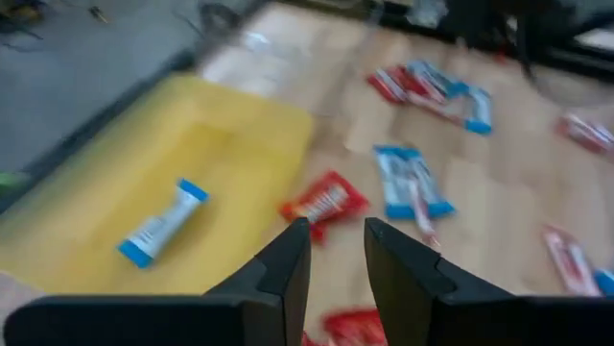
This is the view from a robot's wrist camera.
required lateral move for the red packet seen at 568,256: right
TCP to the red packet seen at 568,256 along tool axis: 0.169 meters
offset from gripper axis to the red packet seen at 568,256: right by 0.251 meters and down by 0.126 meters
